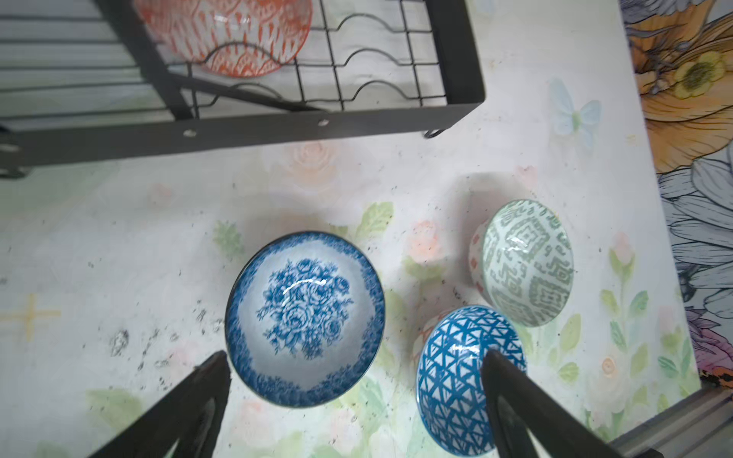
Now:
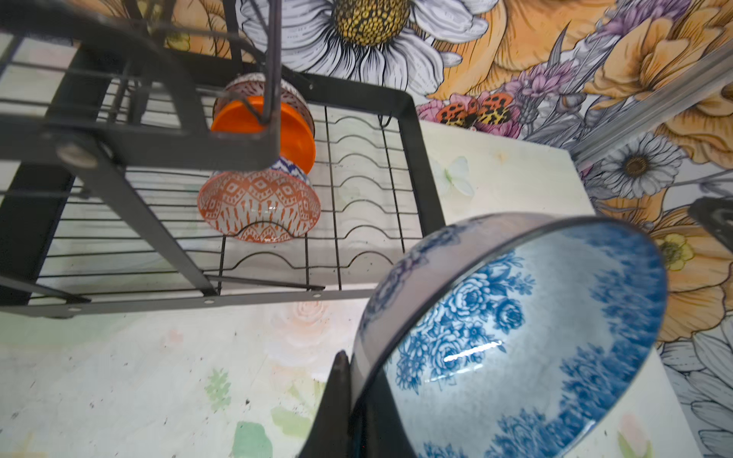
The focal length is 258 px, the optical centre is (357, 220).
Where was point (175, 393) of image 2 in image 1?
[182, 247]
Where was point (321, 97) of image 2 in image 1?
out of view
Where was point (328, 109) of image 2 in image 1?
out of view
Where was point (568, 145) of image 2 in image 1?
out of view
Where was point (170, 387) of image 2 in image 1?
[175, 242]
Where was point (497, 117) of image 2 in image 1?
out of view
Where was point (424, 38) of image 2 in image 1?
out of view
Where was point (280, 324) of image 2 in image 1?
[282, 173]
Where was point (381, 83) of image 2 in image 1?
out of view
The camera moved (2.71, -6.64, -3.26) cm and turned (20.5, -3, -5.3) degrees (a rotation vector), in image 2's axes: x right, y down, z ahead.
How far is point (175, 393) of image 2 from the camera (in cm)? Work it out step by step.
Match in image 1: (182, 247)
Lens distortion: small, but non-square pixels can throw off triangulation
Estimated depth: about 24.1 cm
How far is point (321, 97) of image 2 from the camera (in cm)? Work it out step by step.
Match in image 1: out of view, so can't triangulate
Estimated depth: about 39.1 cm
